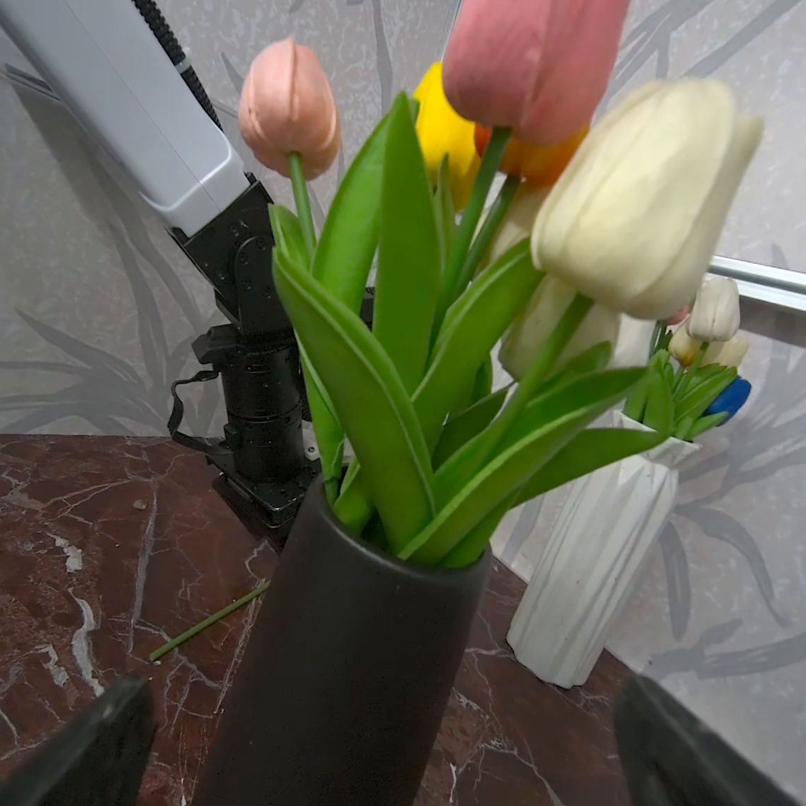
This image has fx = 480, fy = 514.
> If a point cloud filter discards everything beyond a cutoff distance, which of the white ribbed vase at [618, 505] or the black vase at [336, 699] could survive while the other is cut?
the black vase
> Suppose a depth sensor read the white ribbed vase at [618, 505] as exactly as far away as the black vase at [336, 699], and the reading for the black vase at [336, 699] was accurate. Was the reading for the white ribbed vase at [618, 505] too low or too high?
too low
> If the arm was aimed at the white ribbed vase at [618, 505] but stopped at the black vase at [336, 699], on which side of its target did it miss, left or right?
left
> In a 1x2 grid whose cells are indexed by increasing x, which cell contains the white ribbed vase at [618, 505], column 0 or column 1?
column 1
